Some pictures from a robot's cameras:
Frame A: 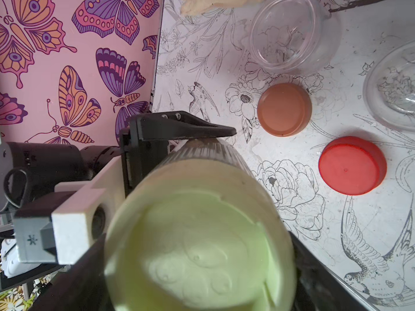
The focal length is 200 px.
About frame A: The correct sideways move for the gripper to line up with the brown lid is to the right.
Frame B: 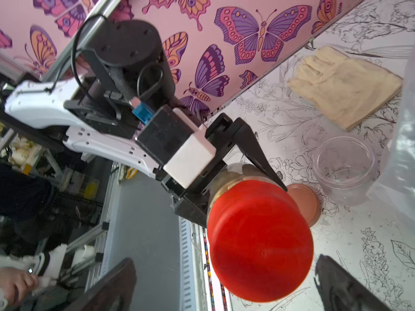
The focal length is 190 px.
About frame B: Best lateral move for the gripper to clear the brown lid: left.
